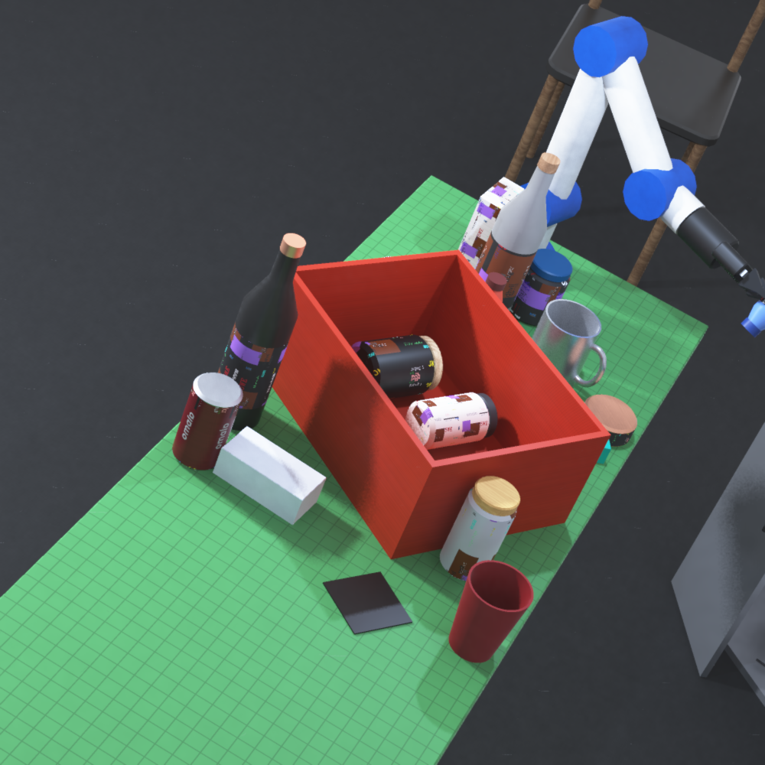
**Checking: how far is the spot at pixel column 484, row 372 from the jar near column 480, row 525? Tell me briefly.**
Somewhere around 0.37 meters.

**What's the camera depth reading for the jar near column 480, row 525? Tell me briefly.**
It's about 2.47 meters away.

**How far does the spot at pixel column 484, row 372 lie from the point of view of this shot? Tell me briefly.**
I'd estimate 2.79 meters.

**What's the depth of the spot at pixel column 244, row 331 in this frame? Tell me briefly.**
Its depth is about 2.53 meters.

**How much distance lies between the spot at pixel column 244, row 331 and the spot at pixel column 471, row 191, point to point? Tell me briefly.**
approx 2.40 meters

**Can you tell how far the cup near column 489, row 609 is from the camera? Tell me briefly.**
The cup near column 489, row 609 sits about 2.35 meters away.

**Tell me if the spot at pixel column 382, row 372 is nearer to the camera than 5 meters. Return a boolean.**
True

